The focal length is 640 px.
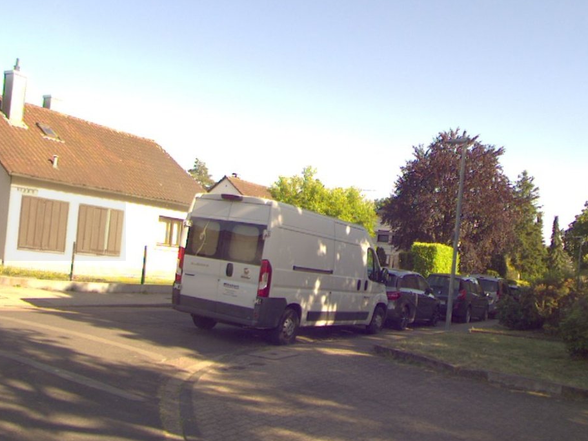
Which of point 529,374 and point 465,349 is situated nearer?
point 529,374

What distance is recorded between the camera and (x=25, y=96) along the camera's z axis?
23613mm

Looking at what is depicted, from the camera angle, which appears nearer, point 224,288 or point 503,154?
point 224,288

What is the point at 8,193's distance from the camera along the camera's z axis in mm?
20424

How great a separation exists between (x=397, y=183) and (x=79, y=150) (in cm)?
3013

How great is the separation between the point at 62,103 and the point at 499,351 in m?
22.8

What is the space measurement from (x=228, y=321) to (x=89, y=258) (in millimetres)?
13735

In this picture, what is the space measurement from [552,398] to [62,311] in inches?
377

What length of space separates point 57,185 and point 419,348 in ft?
50.9

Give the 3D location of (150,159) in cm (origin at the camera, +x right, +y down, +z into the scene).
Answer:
(-641, -259, 2900)

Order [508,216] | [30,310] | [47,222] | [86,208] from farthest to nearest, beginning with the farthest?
[508,216] > [86,208] > [47,222] > [30,310]

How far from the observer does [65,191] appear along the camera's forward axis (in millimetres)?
22175

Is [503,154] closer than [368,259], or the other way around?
[368,259]

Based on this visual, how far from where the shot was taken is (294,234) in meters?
11.2

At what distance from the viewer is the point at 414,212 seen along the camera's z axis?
162 ft

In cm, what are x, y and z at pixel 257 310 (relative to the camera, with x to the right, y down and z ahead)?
(-60, 144, 1051)

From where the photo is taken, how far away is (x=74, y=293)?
16091 millimetres

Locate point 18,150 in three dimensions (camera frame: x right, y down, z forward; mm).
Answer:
(-9108, -2207, 21682)

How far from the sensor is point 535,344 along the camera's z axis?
12667mm

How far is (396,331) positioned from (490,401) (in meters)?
9.05

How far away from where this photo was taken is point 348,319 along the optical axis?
520 inches

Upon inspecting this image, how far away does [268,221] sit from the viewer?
425 inches

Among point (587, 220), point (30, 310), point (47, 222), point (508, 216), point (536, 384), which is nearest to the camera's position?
point (536, 384)
